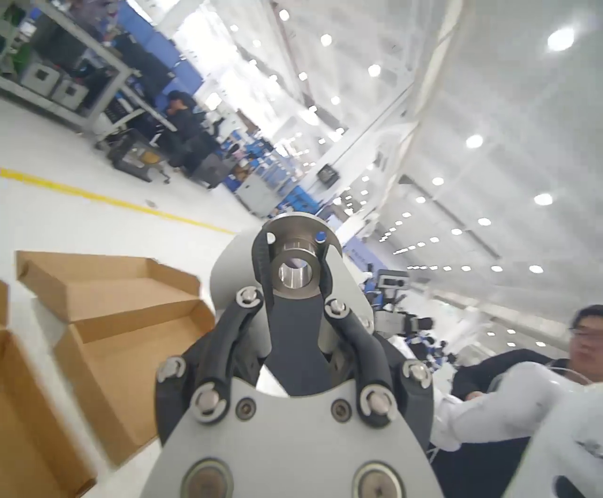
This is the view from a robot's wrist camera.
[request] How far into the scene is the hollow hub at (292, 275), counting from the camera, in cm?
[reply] 14.1cm.
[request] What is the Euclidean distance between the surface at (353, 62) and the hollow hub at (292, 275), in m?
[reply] 6.451m.
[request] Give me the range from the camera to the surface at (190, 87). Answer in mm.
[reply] 4381mm.
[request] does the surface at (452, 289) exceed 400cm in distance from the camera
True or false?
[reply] True.
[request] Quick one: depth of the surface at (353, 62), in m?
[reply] 4.830m.
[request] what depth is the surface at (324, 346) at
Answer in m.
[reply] 0.096m.
